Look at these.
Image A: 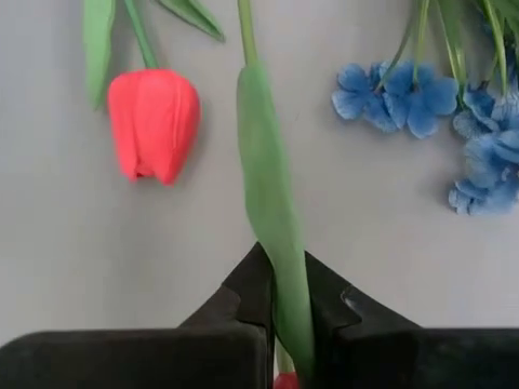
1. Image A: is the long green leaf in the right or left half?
left
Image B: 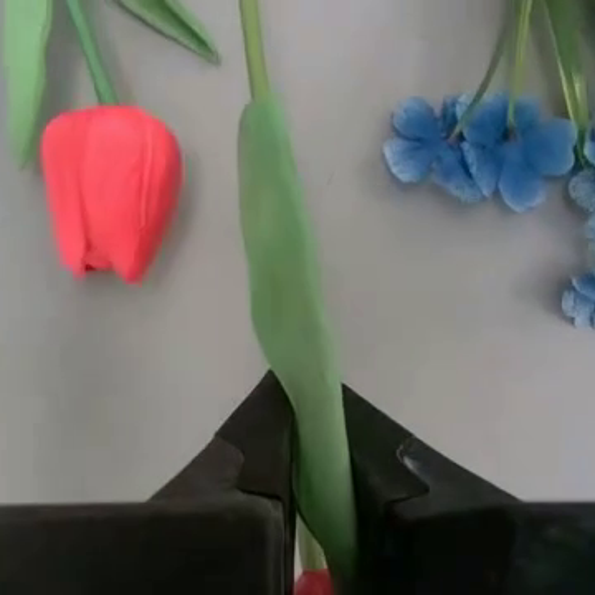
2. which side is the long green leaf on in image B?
left
